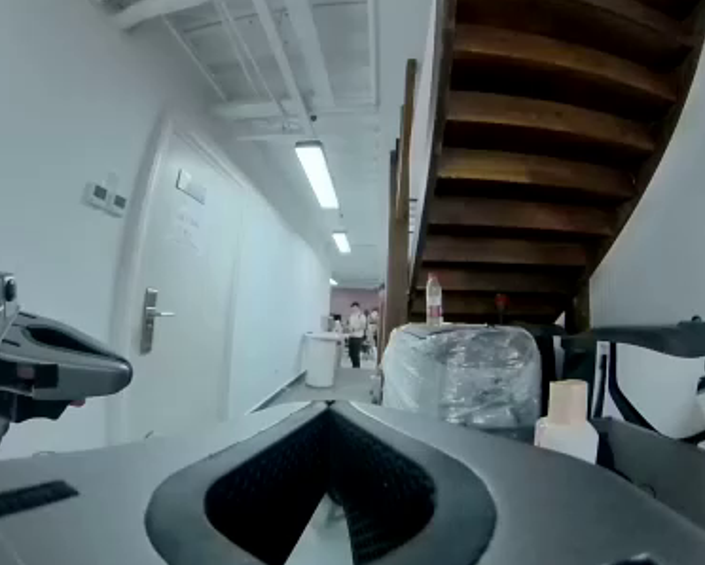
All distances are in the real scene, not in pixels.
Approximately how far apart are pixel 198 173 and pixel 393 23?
1350mm

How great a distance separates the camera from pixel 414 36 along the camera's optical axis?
102.0 cm

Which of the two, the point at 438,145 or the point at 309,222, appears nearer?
the point at 438,145

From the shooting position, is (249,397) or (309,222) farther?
(309,222)

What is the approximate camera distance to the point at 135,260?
3.622 ft

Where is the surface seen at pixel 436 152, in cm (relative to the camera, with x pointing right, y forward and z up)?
(37.3, 114.4, 56.0)

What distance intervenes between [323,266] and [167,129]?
10.909ft

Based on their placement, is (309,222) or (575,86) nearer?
(575,86)

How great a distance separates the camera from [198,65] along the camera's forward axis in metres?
1.191

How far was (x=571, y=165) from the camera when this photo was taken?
117.8 centimetres

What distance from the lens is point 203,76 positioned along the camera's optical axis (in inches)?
54.12

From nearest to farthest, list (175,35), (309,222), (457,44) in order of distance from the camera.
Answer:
(457,44) → (175,35) → (309,222)

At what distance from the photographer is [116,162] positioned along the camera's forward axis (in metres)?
0.934

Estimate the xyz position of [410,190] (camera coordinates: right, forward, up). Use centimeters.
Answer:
(38.0, 177.9, 59.3)

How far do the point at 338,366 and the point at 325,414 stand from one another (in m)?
4.365

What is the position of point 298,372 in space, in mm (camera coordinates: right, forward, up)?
(-759, 3965, -1291)

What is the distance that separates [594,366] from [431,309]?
76.8 cm

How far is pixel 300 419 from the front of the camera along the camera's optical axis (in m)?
0.095

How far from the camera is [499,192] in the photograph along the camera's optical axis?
135.8 centimetres

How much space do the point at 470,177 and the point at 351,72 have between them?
1004 mm

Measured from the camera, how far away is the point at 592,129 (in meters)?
0.963

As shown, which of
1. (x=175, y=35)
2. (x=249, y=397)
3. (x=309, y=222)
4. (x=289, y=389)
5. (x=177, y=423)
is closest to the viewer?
(x=175, y=35)

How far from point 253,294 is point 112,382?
7.730 feet
